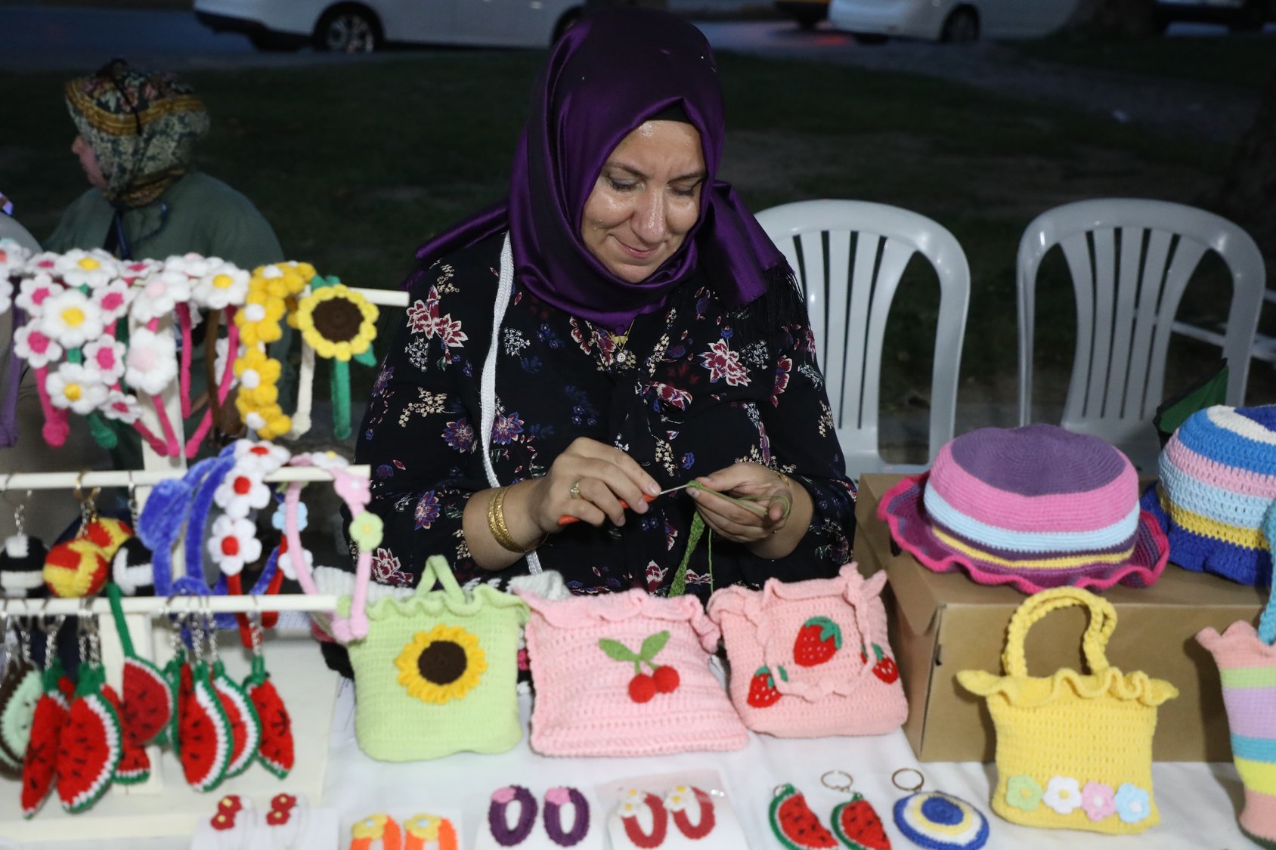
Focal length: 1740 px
1. Tell me how far into the scene the watermelon keychain at pixel 87,731 sits, measured from the camera.
Roughly 5 feet.
2. how far the green bag with sunflower at pixel 438,670 from the watermelon keychain at pixel 87,731
Roughly 1 foot.
3. Need the bigger of the watermelon keychain at pixel 87,731 and the striped crocheted hat at pixel 1029,512.
The striped crocheted hat.
4. In this image, is the watermelon keychain at pixel 87,731 narrower than 0.3 feet?
Yes.
